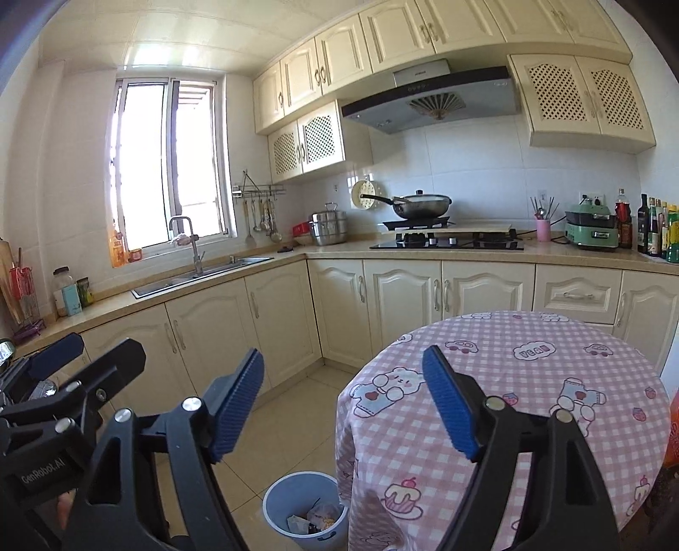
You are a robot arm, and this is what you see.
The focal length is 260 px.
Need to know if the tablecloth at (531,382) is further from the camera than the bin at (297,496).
No.

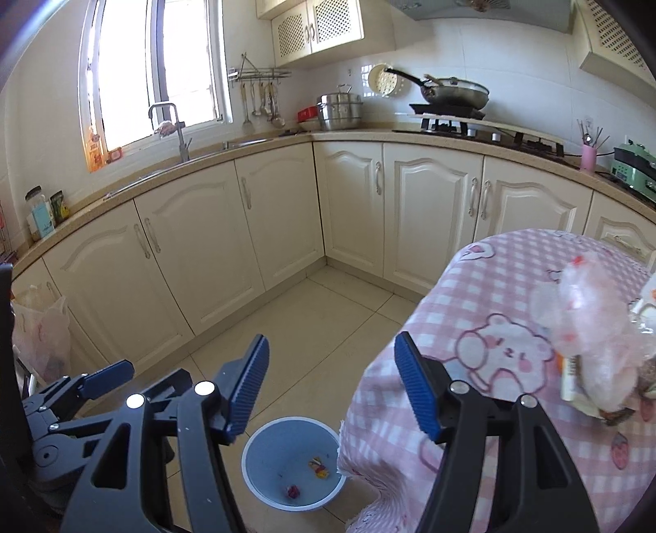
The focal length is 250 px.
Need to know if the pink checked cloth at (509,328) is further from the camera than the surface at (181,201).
No.

